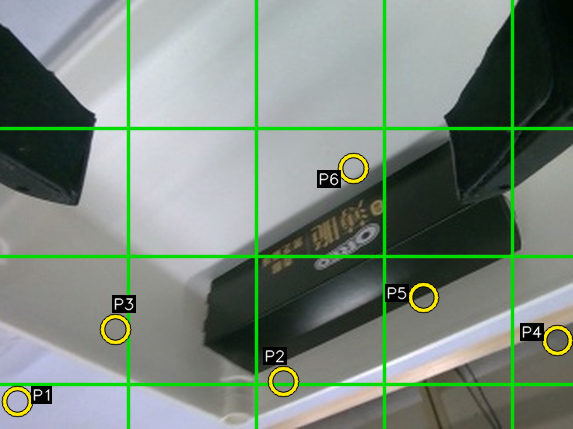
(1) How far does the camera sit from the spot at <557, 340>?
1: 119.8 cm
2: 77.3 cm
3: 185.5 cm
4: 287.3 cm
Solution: 1: 119.8 cm
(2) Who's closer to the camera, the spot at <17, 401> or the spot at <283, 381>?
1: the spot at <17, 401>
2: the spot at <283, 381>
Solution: 2: the spot at <283, 381>
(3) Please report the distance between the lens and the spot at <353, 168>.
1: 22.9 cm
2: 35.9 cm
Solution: 1: 22.9 cm
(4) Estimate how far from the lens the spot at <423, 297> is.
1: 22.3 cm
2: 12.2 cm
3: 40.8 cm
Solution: 1: 22.3 cm
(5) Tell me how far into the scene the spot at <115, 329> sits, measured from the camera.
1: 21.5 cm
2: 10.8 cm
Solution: 1: 21.5 cm
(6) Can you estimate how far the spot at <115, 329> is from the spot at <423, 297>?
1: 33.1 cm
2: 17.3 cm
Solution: 2: 17.3 cm
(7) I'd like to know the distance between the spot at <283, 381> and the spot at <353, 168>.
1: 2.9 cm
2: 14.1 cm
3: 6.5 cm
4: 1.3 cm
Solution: 2: 14.1 cm
